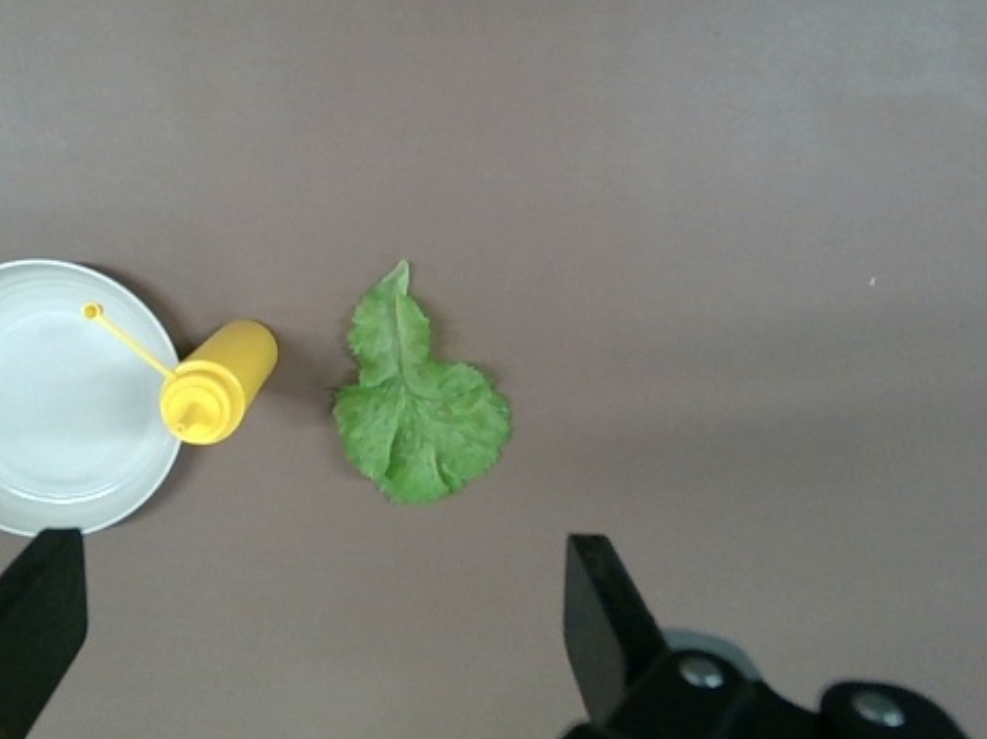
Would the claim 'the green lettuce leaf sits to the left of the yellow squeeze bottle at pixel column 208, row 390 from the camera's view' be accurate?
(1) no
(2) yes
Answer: (1) no
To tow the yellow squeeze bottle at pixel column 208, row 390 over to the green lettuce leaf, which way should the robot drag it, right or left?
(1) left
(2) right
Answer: (2) right
